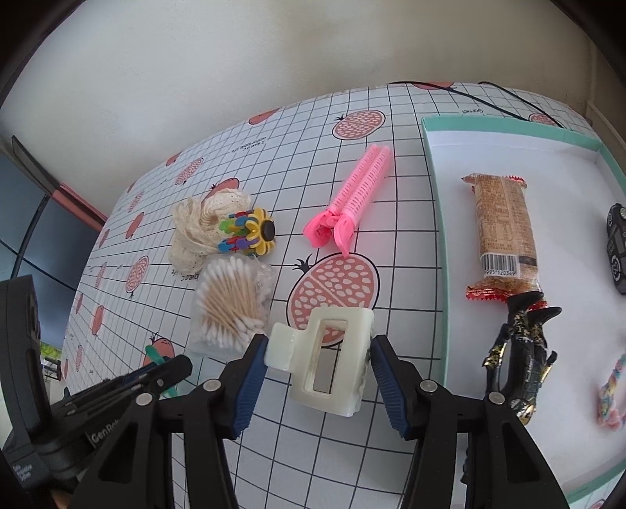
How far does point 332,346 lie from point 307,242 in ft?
0.28

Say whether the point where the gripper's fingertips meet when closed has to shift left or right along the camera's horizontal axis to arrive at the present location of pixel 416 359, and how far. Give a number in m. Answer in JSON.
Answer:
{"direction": "right", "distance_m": 0.057}

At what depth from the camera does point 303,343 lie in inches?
4.78

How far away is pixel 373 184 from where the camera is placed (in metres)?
0.17

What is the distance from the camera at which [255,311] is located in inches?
6.22

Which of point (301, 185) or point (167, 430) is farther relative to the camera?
point (301, 185)

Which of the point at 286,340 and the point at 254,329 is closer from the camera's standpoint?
the point at 286,340

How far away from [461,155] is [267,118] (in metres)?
0.32

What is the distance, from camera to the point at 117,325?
0.908ft

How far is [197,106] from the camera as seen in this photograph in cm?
41.6

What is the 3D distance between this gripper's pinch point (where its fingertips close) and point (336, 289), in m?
0.05

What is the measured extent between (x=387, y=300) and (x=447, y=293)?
0.150ft

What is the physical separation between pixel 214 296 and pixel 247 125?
352mm

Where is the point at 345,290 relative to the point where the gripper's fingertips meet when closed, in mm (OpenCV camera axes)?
(18, -27, 35)

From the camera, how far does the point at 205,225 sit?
0.23 meters

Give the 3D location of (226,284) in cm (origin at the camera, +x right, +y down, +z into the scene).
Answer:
(-6.8, 0.6, 17.0)

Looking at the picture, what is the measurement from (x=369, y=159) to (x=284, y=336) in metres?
0.15

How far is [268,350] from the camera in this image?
4.59 inches

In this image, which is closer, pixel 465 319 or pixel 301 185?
pixel 465 319

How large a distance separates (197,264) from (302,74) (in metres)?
0.40

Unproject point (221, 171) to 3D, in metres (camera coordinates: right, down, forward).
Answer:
(-0.143, -0.156, 0.315)

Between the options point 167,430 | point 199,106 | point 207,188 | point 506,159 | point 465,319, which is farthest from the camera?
point 199,106

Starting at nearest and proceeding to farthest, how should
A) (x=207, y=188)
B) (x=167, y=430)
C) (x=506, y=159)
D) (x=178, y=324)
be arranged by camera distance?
(x=167, y=430)
(x=506, y=159)
(x=178, y=324)
(x=207, y=188)

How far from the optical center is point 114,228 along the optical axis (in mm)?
493

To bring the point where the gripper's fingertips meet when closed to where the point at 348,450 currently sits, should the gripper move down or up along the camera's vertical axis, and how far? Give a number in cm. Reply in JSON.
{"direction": "down", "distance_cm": 6.9}

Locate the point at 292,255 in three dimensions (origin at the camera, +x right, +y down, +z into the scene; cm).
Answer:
(-2.0, -1.6, 19.4)

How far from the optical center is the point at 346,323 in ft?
0.37
